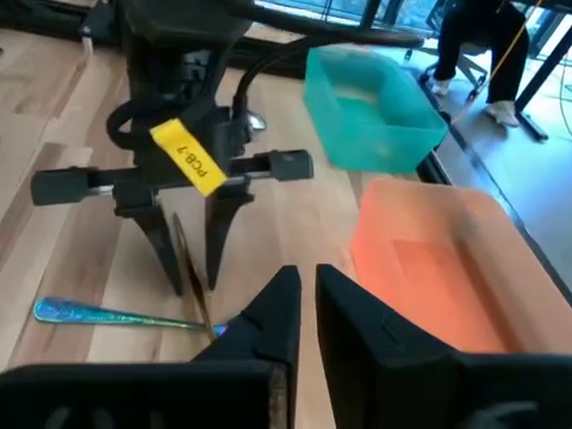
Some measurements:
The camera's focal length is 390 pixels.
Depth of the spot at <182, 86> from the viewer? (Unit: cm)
24.4 cm
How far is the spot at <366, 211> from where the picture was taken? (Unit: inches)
12.9 in
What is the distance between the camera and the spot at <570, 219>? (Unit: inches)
83.4 in
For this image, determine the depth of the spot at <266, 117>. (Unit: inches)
19.1 in
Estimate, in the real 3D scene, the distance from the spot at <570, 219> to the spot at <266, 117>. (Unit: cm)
225.6 cm
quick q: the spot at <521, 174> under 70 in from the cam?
No
